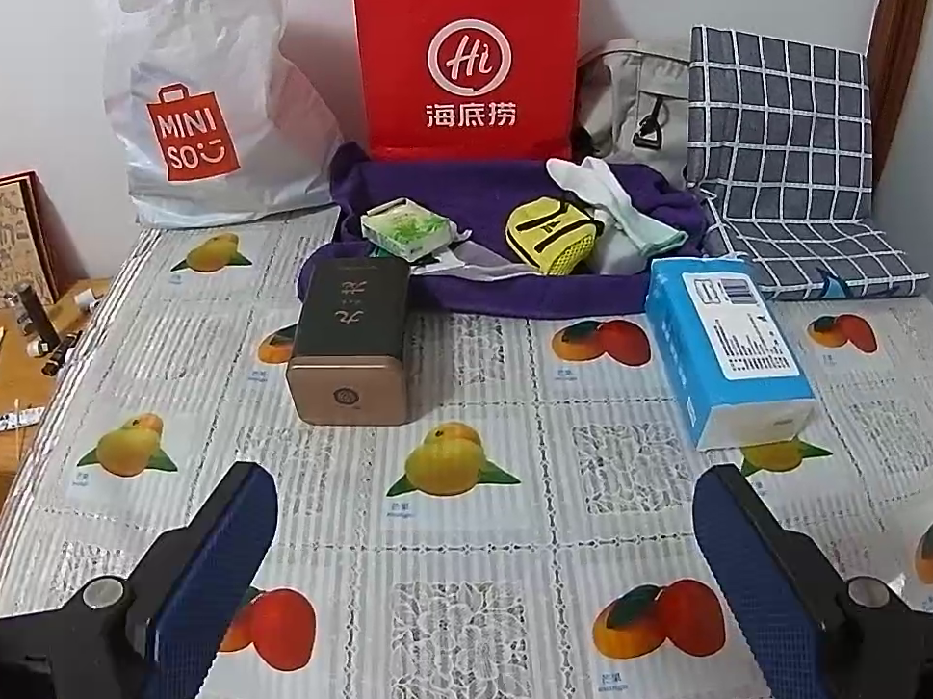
If this picture were projected onto a translucent screen, which side would the grey bag near <636, 105> be on for someone watching from behind it: left or right?
left
Should a centred tool travel away from or towards the right side of the frame to grab the grey bag near <636, 105>?
towards
Treating the picture as a map oriented with north at the top, which is further south: the green tissue pack near <407, 226> or the blue tissue pack near <730, 350>?
the blue tissue pack
From the camera's view, to catch the green tissue pack near <407, 226> before it topples sideways into the blue tissue pack near <730, 350>, put the support on its left or right side?
right
With the photo rotated by one half turn, is the green tissue pack near <407, 226> to the right or left of the blue tissue pack near <730, 350>?
right
